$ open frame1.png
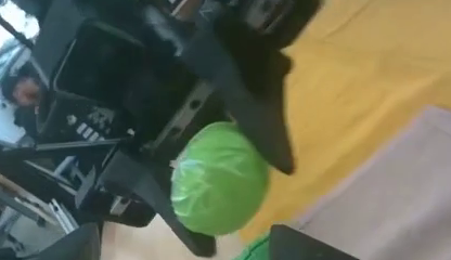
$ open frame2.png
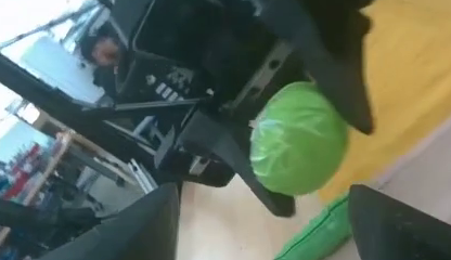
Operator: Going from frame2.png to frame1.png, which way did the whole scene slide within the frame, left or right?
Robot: left
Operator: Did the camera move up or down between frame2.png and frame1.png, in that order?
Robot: up
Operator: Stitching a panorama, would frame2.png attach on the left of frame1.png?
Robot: yes
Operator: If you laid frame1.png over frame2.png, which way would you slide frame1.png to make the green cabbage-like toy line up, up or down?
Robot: up
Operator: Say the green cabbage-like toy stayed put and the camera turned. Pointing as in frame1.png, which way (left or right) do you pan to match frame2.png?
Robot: left
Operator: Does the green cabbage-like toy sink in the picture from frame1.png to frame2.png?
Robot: no
